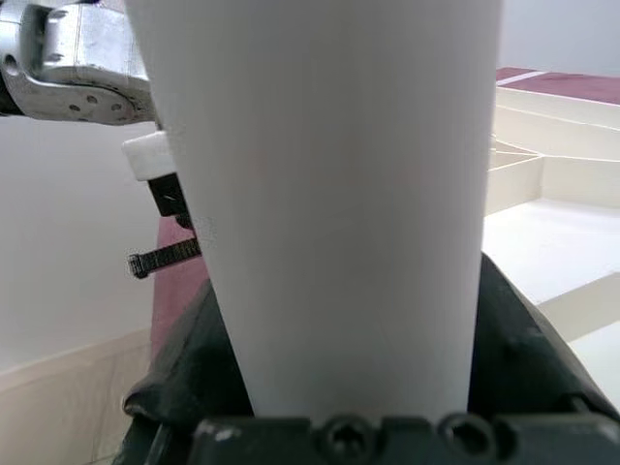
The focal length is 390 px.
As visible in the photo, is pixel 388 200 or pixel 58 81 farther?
pixel 58 81

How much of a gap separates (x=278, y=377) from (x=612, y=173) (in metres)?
0.279

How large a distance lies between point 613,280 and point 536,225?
0.067m

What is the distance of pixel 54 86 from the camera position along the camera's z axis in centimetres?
20.5

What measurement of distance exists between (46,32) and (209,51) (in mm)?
209

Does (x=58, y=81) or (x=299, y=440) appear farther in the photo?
(x=58, y=81)

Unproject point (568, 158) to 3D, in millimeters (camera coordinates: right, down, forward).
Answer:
(174, -47, 262)

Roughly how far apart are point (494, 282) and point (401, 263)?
0.025 meters

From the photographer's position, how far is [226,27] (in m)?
0.053

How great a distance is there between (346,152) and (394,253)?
0.017m

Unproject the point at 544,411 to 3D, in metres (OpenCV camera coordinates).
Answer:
(0.039, 0.030, 0.065)

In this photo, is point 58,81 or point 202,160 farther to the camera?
point 58,81

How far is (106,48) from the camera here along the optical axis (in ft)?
0.677

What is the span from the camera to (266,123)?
0.056 meters

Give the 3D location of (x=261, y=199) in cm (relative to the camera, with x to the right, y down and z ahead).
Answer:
(-0.7, -0.4, 5.8)

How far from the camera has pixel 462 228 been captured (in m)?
0.063

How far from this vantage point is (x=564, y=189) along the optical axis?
0.266 metres

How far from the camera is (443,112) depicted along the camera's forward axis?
0.056 m

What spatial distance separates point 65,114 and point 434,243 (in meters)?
0.237

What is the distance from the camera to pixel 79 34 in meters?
0.203

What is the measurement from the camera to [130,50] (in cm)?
21.1
